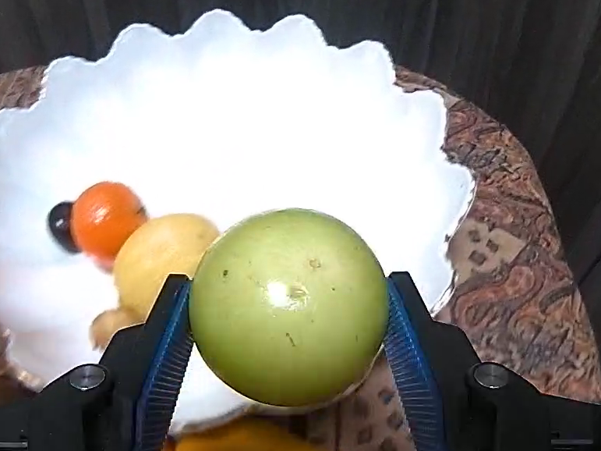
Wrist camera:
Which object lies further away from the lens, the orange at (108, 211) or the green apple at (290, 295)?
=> The orange.
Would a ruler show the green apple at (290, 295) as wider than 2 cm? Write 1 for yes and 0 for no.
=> 1
